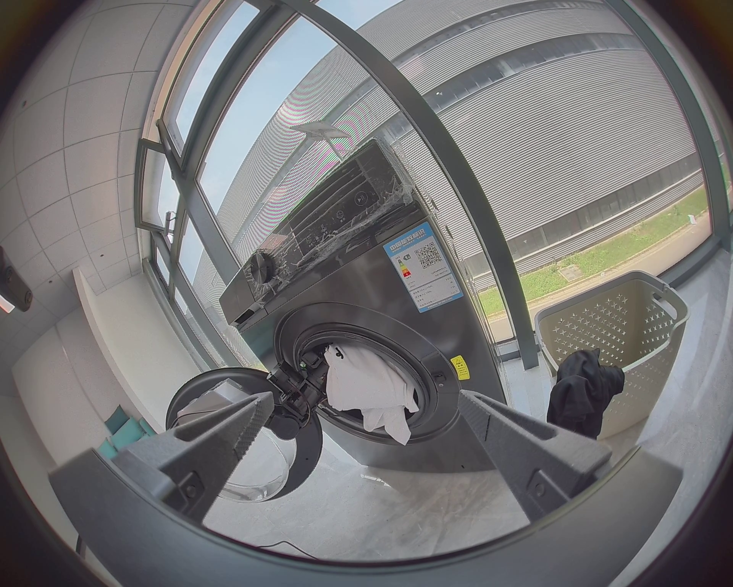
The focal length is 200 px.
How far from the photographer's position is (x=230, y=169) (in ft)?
3.428

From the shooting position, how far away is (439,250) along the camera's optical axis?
24.0 cm

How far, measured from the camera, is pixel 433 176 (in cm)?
59.5

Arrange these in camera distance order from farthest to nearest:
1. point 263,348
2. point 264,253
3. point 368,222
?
point 263,348 > point 264,253 > point 368,222

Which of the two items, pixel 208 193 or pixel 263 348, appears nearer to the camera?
pixel 263 348

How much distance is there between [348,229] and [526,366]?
0.845 metres

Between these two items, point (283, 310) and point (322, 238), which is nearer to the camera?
point (322, 238)

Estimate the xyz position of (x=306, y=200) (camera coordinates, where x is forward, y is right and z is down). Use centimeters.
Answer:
(27.8, -8.9, -14.0)

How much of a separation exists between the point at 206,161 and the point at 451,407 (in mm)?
2058

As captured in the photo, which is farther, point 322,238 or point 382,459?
point 382,459

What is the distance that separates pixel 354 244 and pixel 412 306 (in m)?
0.123

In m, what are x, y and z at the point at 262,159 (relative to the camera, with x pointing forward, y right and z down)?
(0.912, -0.581, -0.749)

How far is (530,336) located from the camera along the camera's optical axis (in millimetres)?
583

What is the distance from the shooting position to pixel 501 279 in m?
0.568

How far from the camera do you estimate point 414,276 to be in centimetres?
26.4

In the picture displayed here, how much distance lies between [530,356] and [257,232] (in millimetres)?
1565

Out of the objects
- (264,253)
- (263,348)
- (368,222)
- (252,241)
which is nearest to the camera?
(368,222)

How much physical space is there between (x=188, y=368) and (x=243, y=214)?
3.281 m

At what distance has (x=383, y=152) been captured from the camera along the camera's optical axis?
0.213 meters

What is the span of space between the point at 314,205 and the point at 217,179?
4.985ft

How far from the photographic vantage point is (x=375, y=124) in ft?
1.963

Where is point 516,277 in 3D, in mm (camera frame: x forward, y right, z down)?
(549, 494, -49)

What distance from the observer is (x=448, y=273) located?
0.247 m
